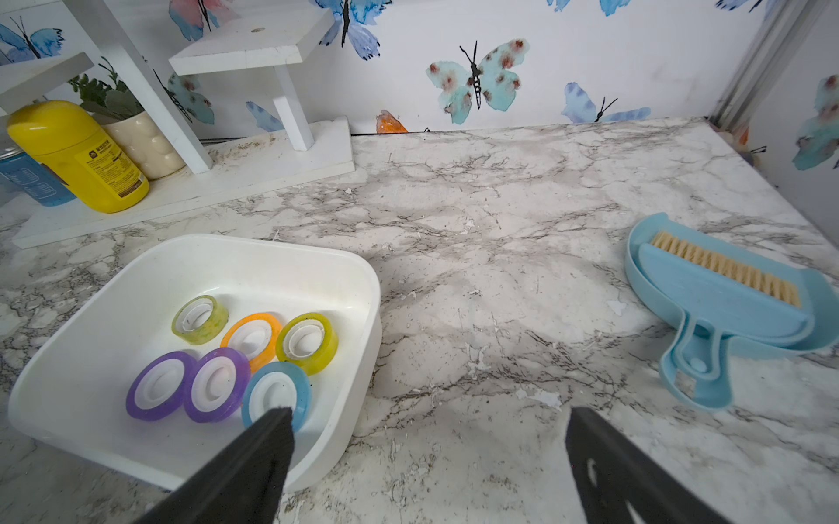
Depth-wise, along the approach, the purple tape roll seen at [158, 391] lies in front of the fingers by 4.6 in.
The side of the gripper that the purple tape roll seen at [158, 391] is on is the left.
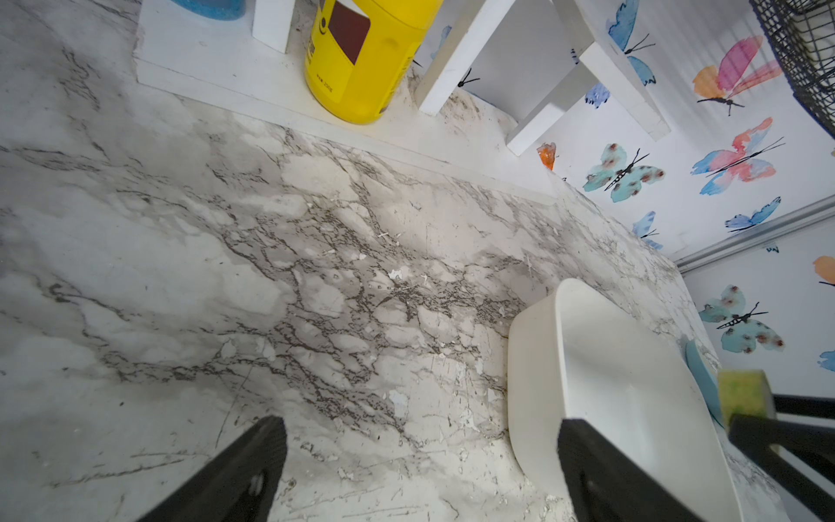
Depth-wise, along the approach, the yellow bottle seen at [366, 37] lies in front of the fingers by 6.8 in.
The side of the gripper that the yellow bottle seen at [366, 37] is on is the left.
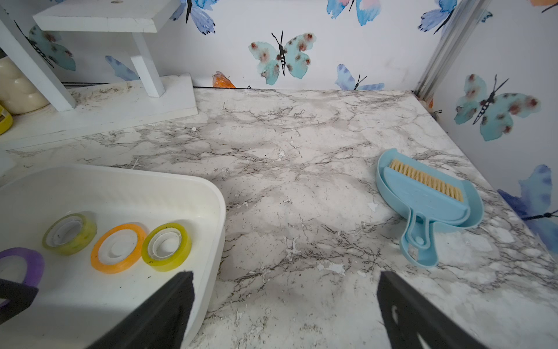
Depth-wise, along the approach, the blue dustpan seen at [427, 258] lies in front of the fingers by 3.5 in.
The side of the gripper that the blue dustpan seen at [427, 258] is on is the right.
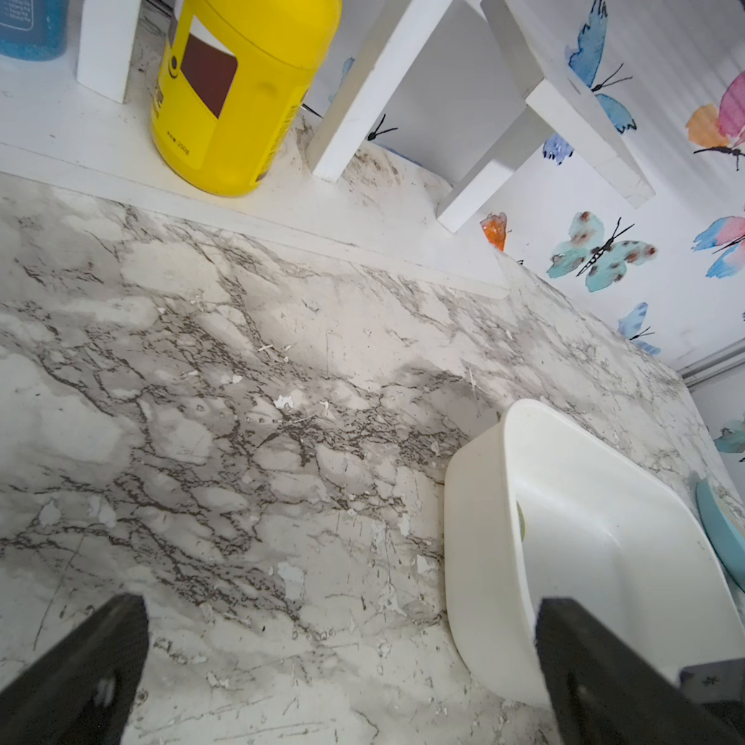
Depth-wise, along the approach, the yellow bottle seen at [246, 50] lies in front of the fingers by 6.9 in.
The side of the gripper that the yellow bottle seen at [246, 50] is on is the left.
